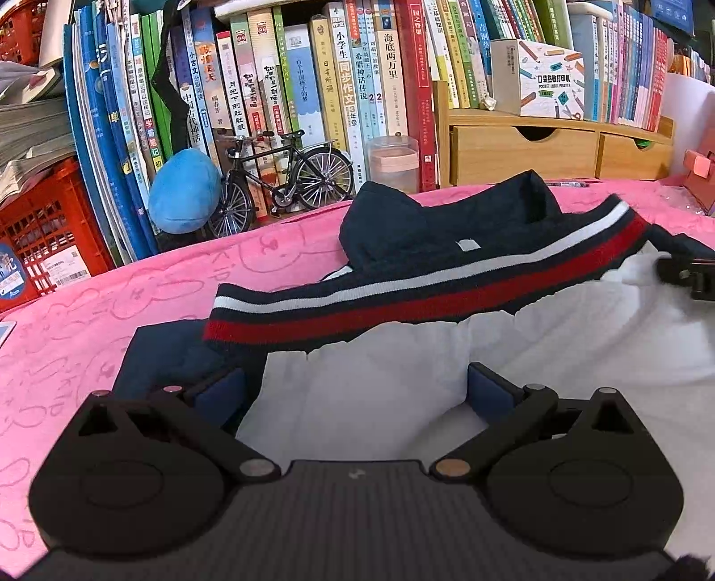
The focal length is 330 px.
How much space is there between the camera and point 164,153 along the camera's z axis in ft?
0.848

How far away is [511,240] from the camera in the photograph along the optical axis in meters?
0.190

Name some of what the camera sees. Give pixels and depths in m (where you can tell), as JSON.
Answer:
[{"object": "pink cloth", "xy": [81, 322], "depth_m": 0.220}, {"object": "garment", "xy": [402, 385]}]

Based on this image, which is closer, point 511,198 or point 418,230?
point 418,230

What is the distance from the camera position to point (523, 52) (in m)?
0.261

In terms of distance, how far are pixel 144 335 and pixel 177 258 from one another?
0.121 meters

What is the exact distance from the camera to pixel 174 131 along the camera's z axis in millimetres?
249

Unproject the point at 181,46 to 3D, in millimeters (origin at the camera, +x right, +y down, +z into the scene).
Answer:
(-163, -226, 215)

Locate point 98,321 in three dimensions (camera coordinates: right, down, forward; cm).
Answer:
(-21.8, 2.7, 22.0)

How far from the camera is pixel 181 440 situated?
2.70 inches

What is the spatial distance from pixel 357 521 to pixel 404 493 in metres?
0.011

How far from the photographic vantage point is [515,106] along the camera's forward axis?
11.98 inches

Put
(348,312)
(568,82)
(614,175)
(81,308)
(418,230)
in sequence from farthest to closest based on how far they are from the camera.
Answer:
1. (614,175)
2. (568,82)
3. (81,308)
4. (418,230)
5. (348,312)

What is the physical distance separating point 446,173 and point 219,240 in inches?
9.45

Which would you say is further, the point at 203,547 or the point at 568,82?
the point at 568,82

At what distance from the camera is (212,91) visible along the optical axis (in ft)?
0.841

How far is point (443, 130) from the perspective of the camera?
12.09 inches

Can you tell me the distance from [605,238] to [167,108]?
1.227 feet
